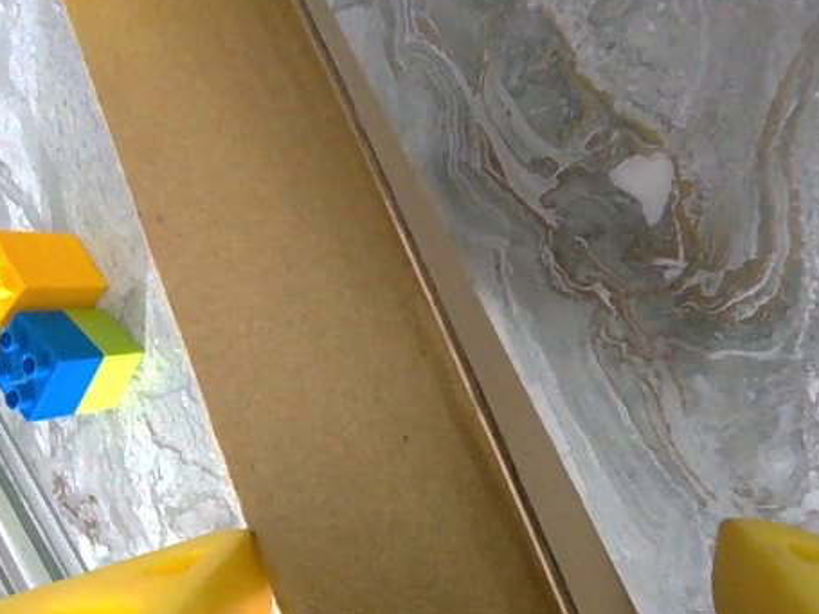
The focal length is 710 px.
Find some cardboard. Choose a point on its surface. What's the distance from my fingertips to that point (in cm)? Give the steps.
Where the fingertips would meet: at (494, 558), depth ~ 9.3 cm
Cardboard: at (409, 580), depth ~ 9.1 cm
Ahead = object depth - fingertip depth = 9.1 - 9.3 = -0.2 cm
Right of the fingertips ~ -1.1 cm
Down from the fingertips ~ 0.2 cm
Straight-line distance = sqrt(ahead**2 + right**2 + down**2) = sqrt((-0.2)**2 + (-1.1)**2 + 0.2**2) = 1.1 cm
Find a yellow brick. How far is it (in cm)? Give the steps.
Pixel: (13, 272)
Opposite edges: (12, 232), (36, 308)
Apparent size = sqrt((36 - 12)**2 + (308 - 232)**2) = 80 px
True size ~ 3.4 cm
Distance = focal length * true size / apparent size = 710 * 3.4 / 80 = 30.2 cm
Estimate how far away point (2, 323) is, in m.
0.279
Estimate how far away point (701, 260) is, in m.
0.212
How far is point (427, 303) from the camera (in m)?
0.106
